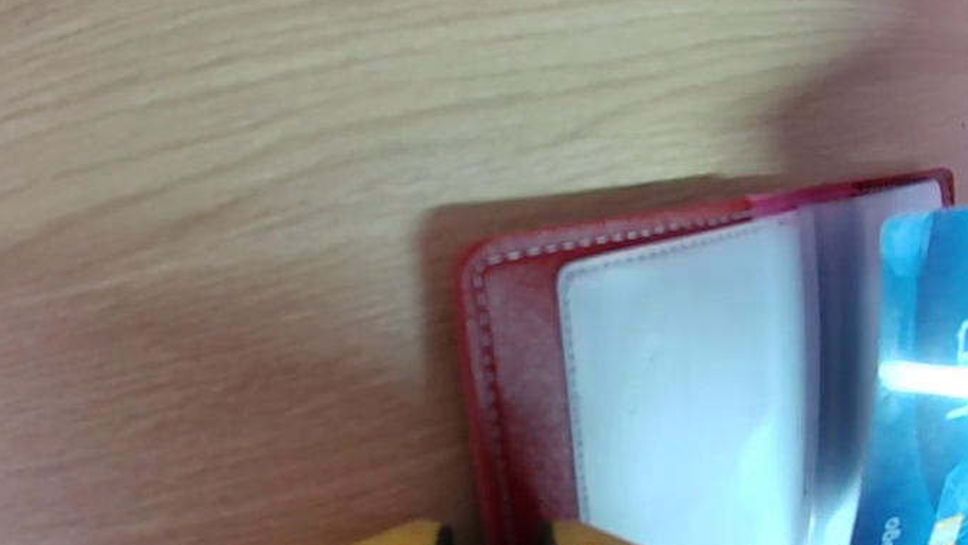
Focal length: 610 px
Would someone who claims the blue credit card @ (965, 388) lies right of the image centre be mistaken?

No

If a sideways scanning beam hits the blue credit card @ (965, 388) after the red wallet, is it travelling toward the left or right?

Right

